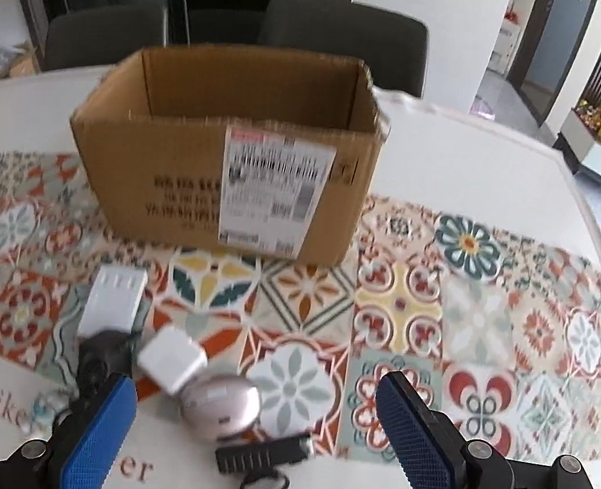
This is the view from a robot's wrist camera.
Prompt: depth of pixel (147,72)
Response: Pixel (147,72) has a depth from the camera of 33.6 centimeters.

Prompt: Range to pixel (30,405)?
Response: Pixel (30,405) has a depth from the camera of 22.7 centimeters.

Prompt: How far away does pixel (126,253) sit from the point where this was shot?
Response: Looking through the camera, pixel (126,253) is about 33.8 centimeters away.

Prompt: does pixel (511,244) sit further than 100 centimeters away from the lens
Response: No.

